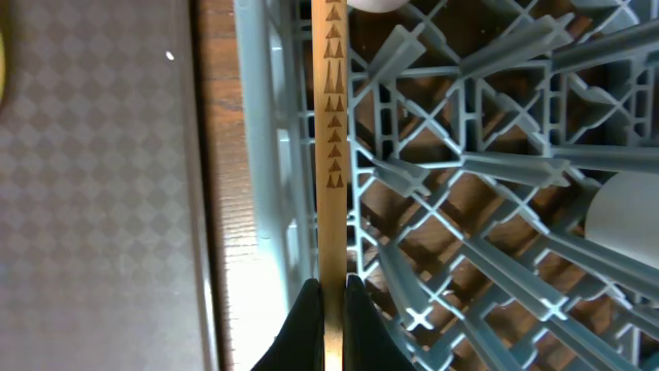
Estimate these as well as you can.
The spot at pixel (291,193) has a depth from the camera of 0.154m.
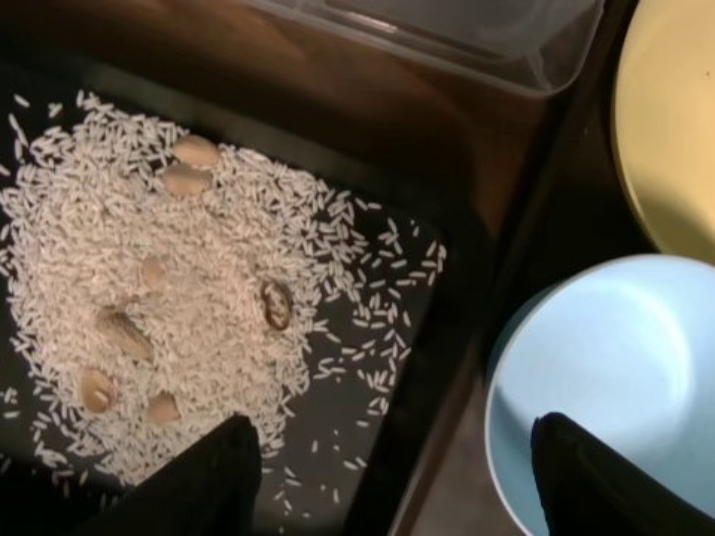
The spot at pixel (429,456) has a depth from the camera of 0.213m.
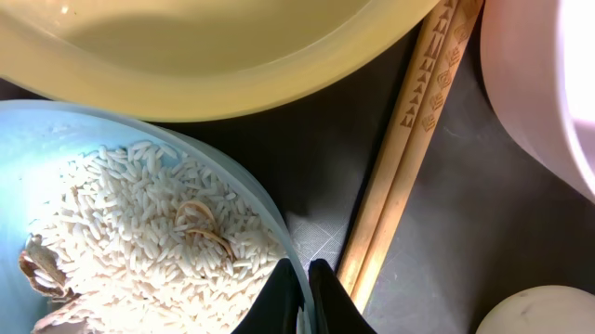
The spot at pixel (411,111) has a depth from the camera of 0.100m.
